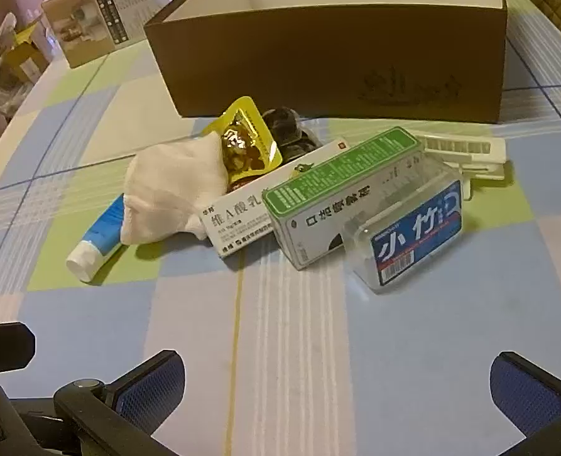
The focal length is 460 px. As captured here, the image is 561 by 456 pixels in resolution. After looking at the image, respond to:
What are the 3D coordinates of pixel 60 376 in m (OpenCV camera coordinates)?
(-0.173, 0.112, 0.323)

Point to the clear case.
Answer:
[411,227]

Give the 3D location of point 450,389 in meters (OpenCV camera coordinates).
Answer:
(0.097, 0.094, 0.248)

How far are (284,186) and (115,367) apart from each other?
6.97 inches

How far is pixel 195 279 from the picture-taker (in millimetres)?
353

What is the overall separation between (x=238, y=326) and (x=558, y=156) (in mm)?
295

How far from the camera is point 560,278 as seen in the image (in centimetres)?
27.3

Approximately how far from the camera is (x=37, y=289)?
39.1cm

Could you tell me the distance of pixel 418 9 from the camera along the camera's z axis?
33.1 cm

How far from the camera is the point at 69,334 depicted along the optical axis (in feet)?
1.140

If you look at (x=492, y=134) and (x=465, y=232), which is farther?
(x=492, y=134)

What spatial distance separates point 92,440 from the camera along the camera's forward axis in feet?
0.235

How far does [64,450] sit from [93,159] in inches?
18.91

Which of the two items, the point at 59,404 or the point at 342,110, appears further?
the point at 342,110

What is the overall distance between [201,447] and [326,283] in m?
0.138

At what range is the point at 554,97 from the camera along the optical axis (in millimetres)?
398

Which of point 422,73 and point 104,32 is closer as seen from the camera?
point 422,73

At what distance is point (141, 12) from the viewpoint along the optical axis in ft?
2.197
